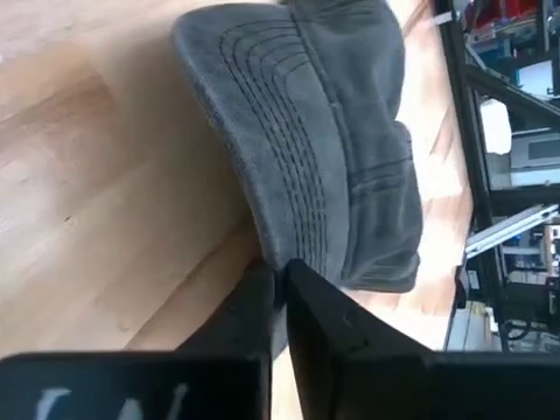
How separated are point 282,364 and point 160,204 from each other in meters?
0.11

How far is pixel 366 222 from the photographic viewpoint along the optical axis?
0.506ft

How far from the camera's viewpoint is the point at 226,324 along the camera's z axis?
0.218 feet

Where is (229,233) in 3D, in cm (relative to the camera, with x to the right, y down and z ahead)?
(-2.3, 1.1, 17.1)

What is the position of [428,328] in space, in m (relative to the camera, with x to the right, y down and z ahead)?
(0.156, 0.126, 0.413)

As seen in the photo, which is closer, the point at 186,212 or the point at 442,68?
the point at 186,212

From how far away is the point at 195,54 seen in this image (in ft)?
0.35

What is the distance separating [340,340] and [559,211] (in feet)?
2.23

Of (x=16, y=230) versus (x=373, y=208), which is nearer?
(x=16, y=230)

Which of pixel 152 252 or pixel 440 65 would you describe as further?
pixel 440 65

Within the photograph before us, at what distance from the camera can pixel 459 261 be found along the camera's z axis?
547mm

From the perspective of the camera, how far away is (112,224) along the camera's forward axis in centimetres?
12.4

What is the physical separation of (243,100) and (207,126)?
2.21 inches

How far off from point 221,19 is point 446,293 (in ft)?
1.49

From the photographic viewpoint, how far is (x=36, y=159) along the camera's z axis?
10.5 cm

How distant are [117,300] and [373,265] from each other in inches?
4.05

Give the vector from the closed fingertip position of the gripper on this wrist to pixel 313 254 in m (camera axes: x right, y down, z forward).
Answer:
(0.011, -0.005, 0.016)

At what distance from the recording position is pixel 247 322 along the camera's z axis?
2.66 inches

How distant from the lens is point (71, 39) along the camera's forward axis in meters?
0.12

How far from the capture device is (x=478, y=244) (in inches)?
23.61

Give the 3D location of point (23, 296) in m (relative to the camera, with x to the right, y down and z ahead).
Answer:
(-0.073, 0.025, 0.100)

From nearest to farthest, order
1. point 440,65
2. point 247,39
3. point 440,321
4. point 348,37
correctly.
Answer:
point 247,39
point 348,37
point 440,321
point 440,65

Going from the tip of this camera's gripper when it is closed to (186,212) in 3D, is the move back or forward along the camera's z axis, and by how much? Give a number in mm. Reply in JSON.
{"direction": "forward", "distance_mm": 41}

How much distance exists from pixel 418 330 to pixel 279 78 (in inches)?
13.34

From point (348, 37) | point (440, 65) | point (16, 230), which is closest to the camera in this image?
point (16, 230)

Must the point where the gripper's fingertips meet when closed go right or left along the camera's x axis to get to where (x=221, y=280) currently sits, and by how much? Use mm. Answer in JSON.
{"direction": "left", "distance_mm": 26}

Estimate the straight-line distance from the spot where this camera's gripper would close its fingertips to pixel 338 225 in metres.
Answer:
0.04
